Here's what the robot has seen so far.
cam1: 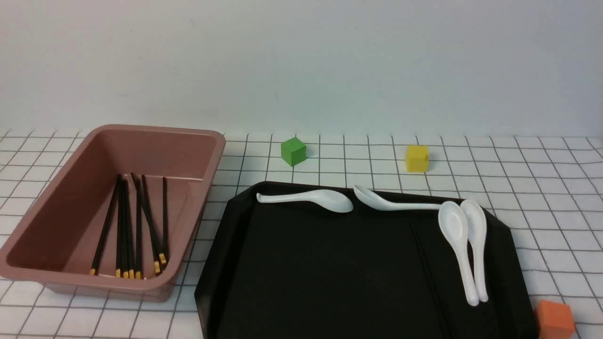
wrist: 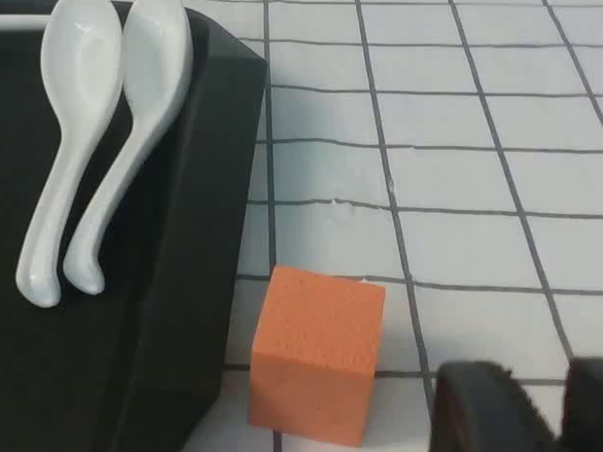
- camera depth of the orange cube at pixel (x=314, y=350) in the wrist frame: 242 mm
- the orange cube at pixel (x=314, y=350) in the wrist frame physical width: 33 mm
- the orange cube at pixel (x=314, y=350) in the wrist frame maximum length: 49 mm
